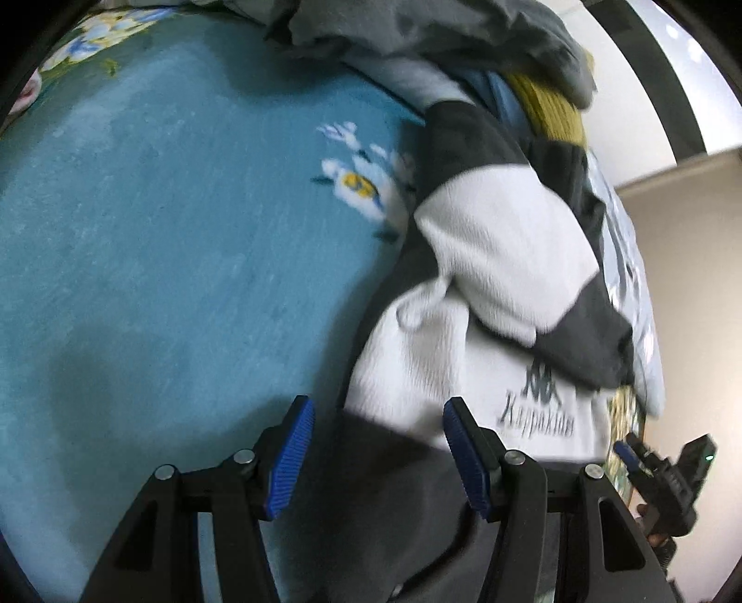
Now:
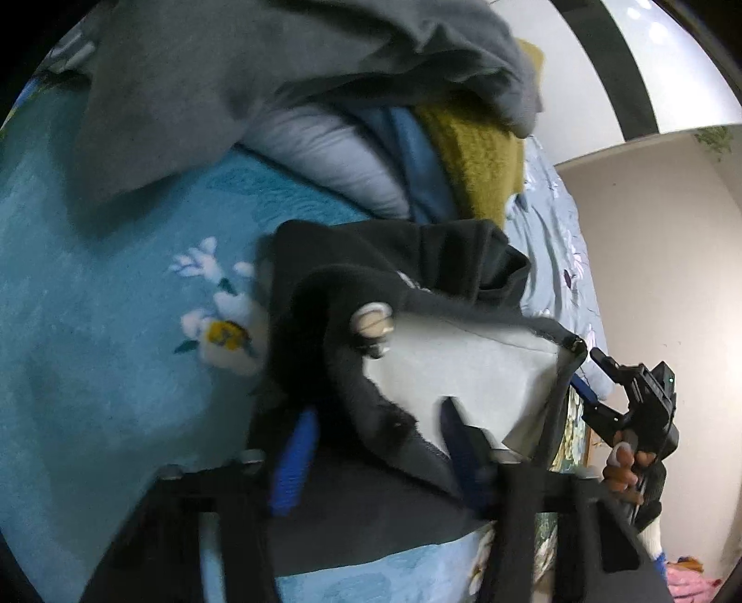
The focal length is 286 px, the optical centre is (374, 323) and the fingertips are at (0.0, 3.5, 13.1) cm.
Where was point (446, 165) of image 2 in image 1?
[530, 115]
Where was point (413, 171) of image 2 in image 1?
[506, 116]
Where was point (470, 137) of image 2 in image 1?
[546, 97]
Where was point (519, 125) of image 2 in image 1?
[579, 95]
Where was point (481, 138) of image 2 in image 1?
[553, 99]
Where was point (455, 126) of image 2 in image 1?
[534, 88]
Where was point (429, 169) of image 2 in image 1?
[517, 116]
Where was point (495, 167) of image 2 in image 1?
[566, 123]
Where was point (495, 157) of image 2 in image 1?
[565, 116]
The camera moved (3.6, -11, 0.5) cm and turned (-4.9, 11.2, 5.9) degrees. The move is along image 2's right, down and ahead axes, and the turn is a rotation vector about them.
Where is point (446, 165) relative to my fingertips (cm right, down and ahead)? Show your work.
In image 1: (530, 115)
Lens distortion: too large to triangulate
Depth ≈ 20.3 cm
Right of the camera ≈ 5.9 cm
Down from the camera ≈ -12.9 cm
Offset = (right, down, depth) - fingertips = (5.9, -12.9, 20.3) - (0.0, 3.5, 13.1) = (5.9, -16.4, 7.2) cm
Between the fingers? no
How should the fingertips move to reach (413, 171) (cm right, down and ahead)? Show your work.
In image 1: (506, 116)
Lens distortion: too large to triangulate
Depth ≈ 20.3 cm
Right of the camera ≈ 3.1 cm
Down from the camera ≈ -12.1 cm
Offset = (right, down, depth) - fingertips = (3.1, -12.1, 20.3) - (0.0, 3.5, 13.1) = (3.1, -15.6, 7.2) cm
Between the fingers? no
